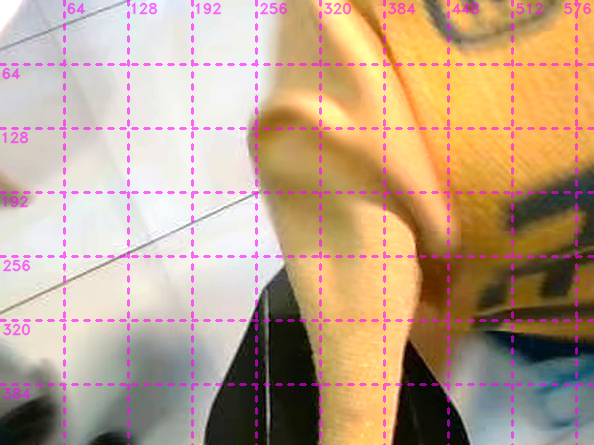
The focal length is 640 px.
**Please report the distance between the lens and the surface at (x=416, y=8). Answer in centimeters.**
8 centimetres.

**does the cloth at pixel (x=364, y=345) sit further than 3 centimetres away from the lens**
Yes.

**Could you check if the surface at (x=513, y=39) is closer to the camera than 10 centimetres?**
Yes.

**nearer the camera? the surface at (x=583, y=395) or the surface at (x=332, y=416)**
The surface at (x=332, y=416).

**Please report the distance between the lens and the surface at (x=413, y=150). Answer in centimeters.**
7 centimetres.

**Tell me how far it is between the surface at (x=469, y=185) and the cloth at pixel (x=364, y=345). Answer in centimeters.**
3 centimetres.

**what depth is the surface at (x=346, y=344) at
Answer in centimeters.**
7 centimetres.

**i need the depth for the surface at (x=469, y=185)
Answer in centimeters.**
8 centimetres.

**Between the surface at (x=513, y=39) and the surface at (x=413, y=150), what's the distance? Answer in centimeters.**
2 centimetres.

